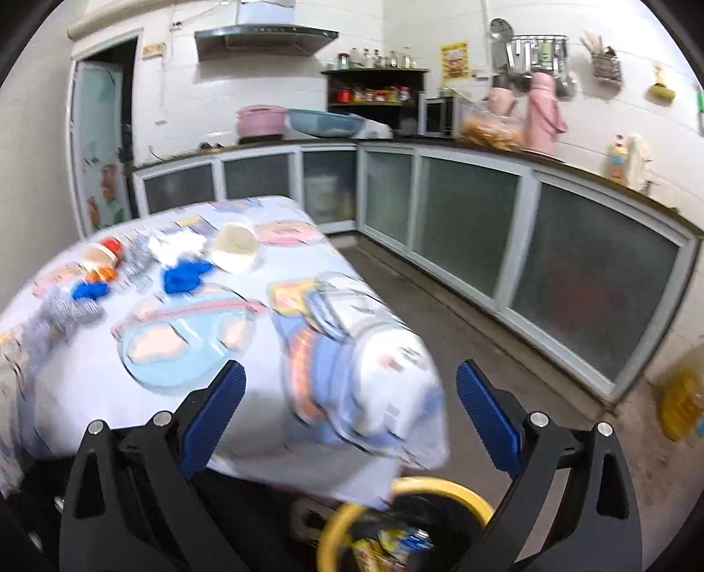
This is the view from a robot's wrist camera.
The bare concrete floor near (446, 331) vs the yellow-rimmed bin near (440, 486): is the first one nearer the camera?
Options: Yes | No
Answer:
No
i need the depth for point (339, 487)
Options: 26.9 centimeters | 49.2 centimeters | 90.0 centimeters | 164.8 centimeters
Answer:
26.9 centimeters
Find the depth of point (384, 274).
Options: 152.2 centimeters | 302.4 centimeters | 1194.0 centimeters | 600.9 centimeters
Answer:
152.2 centimeters
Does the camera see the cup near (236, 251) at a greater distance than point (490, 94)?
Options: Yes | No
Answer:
No
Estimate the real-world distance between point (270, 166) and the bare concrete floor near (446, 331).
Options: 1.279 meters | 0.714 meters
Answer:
1.279 meters
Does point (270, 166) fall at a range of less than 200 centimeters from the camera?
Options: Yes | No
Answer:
Yes
